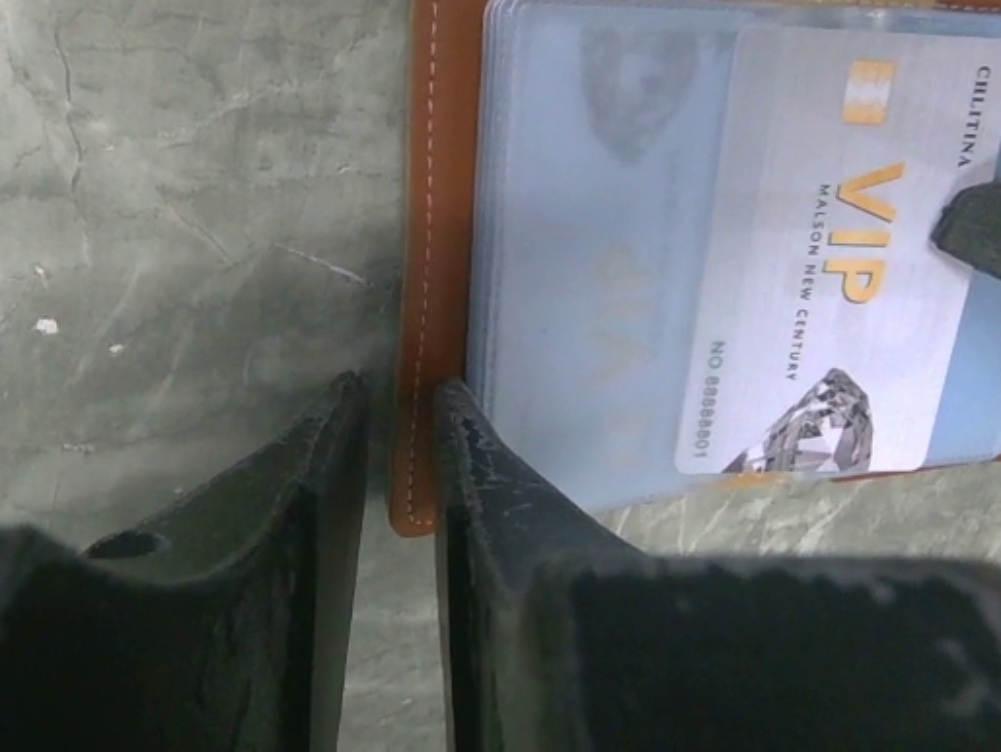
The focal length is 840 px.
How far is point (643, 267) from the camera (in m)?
0.147
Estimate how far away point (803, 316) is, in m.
0.160
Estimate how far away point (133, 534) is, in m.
0.078
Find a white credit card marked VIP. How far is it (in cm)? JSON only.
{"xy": [863, 127], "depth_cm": 15.1}
